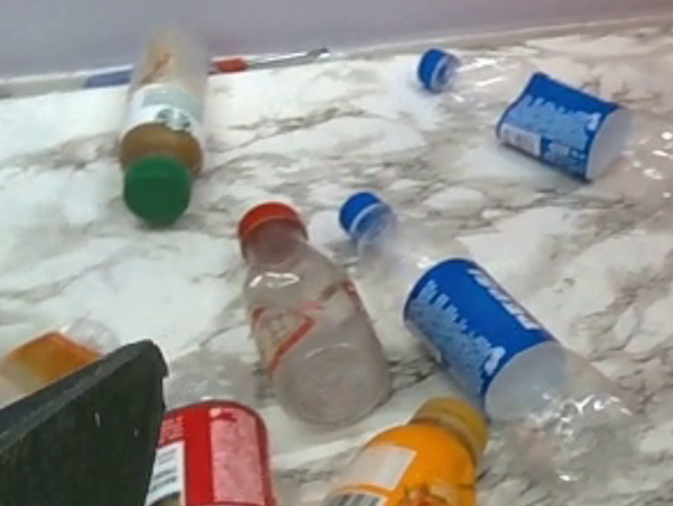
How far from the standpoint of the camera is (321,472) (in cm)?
46.6

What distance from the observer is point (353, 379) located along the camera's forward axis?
0.460 meters

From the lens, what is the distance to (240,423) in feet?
1.359

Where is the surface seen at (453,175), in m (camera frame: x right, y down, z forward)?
(0.085, -0.056, 0.650)

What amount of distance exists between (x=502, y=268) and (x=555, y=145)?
0.115 metres

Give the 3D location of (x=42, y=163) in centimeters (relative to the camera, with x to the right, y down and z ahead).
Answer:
(-19.3, -6.0, 64.2)

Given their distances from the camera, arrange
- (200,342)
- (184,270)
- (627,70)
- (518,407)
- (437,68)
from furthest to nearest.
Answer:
(627,70) → (437,68) → (184,270) → (200,342) → (518,407)

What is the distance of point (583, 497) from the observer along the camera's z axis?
0.457 m

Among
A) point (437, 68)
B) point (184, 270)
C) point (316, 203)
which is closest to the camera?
point (184, 270)

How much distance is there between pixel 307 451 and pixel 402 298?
0.108 metres

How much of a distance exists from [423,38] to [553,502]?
0.465m

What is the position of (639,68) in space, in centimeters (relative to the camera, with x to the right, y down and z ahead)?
(26.6, -16.3, 77.3)

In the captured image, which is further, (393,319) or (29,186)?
(29,186)

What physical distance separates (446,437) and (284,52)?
43.7 centimetres

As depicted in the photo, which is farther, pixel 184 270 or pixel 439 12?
pixel 439 12

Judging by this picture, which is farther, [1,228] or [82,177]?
[82,177]

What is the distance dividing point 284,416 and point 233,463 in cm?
9.5

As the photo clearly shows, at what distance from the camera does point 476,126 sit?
0.696m

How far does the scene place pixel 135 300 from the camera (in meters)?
0.551

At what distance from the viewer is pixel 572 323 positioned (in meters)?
0.546

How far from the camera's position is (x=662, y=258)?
592mm

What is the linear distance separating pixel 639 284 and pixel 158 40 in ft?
1.232

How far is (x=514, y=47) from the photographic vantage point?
2.593ft
